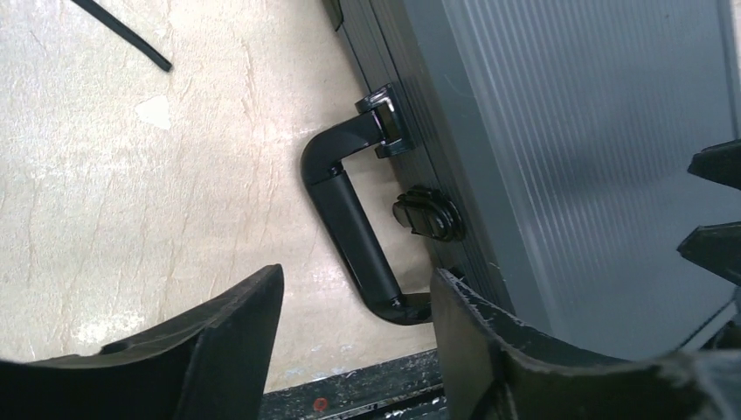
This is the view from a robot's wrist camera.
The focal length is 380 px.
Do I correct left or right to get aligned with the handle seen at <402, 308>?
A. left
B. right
B.
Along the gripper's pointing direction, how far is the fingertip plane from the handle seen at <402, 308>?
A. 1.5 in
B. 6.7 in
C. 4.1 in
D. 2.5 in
A.
